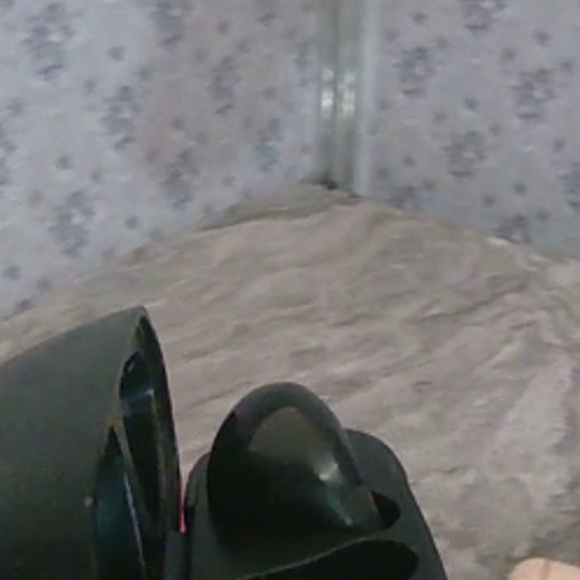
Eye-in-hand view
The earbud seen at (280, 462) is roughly 1.3 cm across.
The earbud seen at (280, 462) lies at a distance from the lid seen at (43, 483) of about 2.5 cm.
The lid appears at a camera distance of 5.5 cm.
